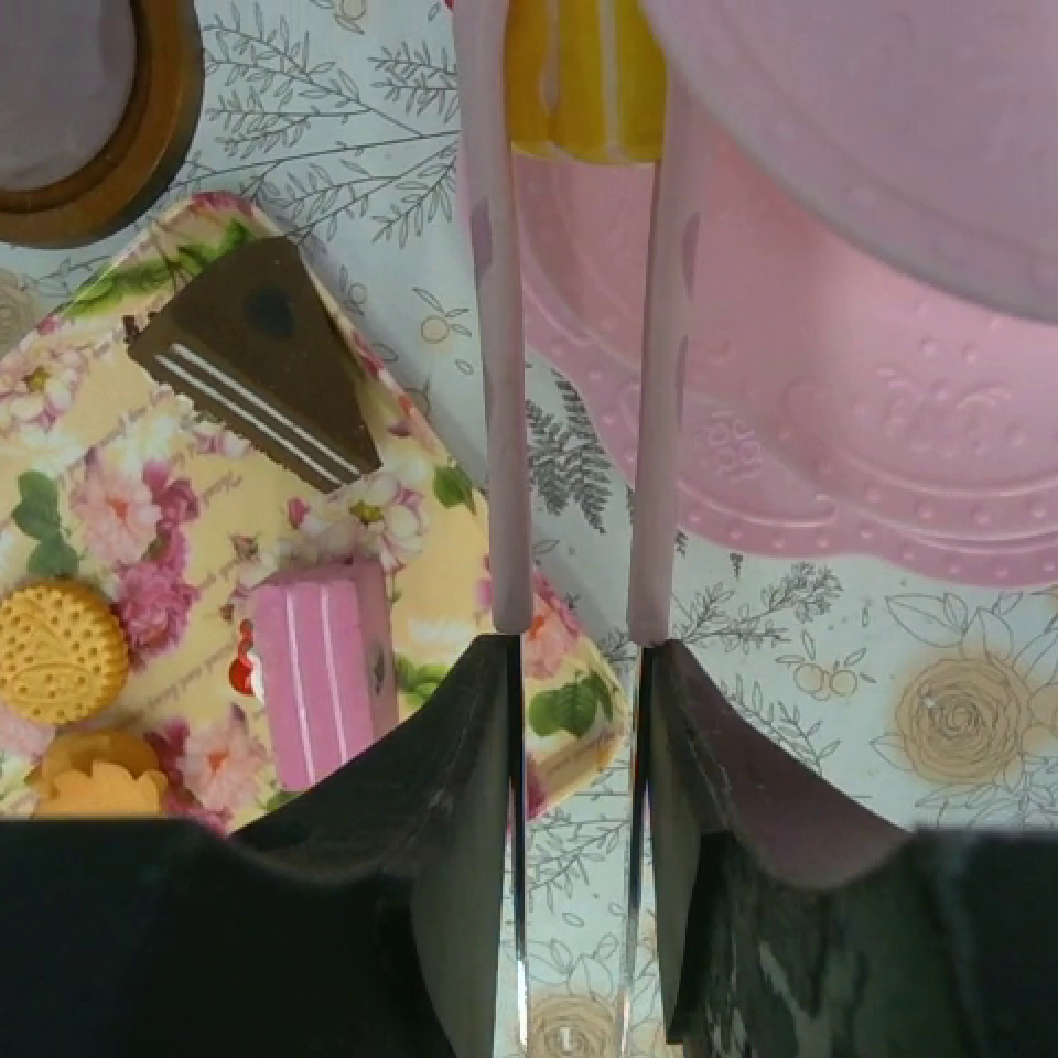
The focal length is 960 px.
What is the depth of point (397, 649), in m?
0.306
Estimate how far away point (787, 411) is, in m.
0.175
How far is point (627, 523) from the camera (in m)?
0.295
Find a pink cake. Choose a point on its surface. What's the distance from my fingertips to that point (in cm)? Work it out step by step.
Where the fingertips would meet: pixel (581, 657), depth ≈ 14.9 cm
Pink cake: pixel (320, 607), depth ≈ 27.7 cm
Ahead = object depth − fingertip depth = 27.7 − 14.9 = 12.8 cm
Right of the fingertips ≈ -7.6 cm
Down from the fingertips ≈ 0.1 cm
Distance = √(ahead² + right² + down²) = √(12.8² + (-7.6)² + 0.1²) = 14.9 cm
